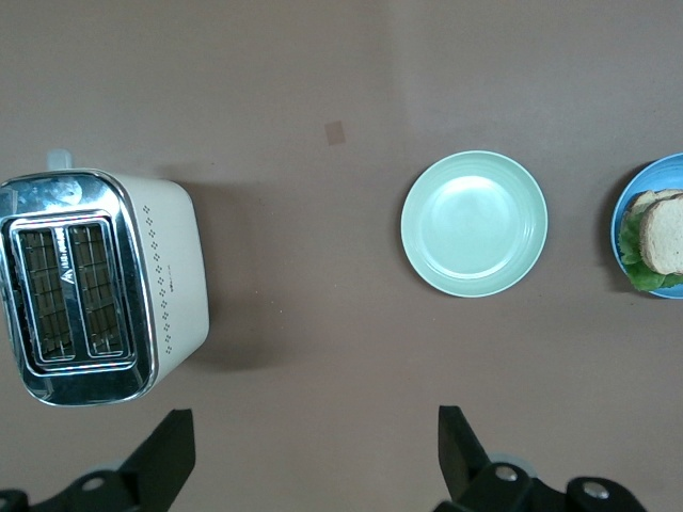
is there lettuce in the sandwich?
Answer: Yes, there is
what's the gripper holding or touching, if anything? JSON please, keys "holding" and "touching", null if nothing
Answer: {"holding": null, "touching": null}
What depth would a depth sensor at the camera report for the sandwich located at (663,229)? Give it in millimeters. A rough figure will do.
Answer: Depth: 521 mm.
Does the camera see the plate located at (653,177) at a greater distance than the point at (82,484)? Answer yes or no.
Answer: yes
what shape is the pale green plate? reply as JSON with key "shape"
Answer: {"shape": "round"}
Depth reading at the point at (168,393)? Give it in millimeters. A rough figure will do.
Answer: The depth is 627 mm.
